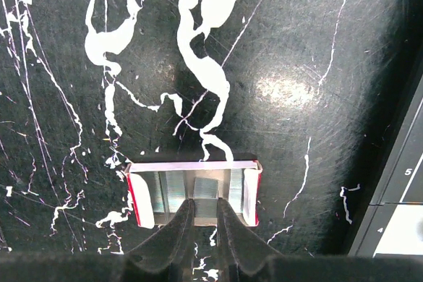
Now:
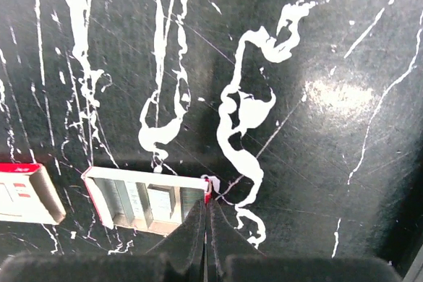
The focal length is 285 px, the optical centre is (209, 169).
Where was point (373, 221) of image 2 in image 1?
[342, 138]
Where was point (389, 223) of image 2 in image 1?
[357, 139]
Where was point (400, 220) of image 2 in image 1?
[368, 134]
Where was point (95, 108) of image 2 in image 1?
[26, 7]
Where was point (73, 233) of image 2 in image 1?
[9, 188]
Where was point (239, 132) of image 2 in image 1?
[202, 34]
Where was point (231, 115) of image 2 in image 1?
[192, 11]
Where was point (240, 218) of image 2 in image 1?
[206, 146]
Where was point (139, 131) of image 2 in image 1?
[85, 38]
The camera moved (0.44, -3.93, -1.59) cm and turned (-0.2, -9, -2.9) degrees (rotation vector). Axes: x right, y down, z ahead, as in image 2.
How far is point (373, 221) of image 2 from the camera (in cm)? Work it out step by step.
Match in image 1: (342, 138)
Lens distortion: small
With the camera's turn undone = (342, 138) rotated by (0.2, 9, 2.9) degrees = (403, 143)
Disparity in y = 143 − 221 = -78 px
Pixels from centre = 143 − 169 = -26 px
Depth = (focal length × move down − pixels from centre × move ahead) / disparity = (285 × (-3.93) − (-26) × (-1.59)) / (-78) = (-1120.05 − 41.34) / (-78) = -1161.39 / (-78) = 14.9 cm
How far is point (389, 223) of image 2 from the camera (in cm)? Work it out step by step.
Match in image 1: (357, 139)
Lens distortion: small
With the camera's turn undone = (357, 139) rotated by (0.2, 9, 2.9) degrees = (421, 144)
Disparity in y = 144 − 223 = -79 px
Pixels from centre = 144 − 169 = -25 px
Depth = (focal length × move down − pixels from centre × move ahead) / disparity = (285 × (-3.93) − (-25) × (-1.59)) / (-79) = (-1120.05 − 39.75) / (-79) = -1159.8 / (-79) = 14.7 cm
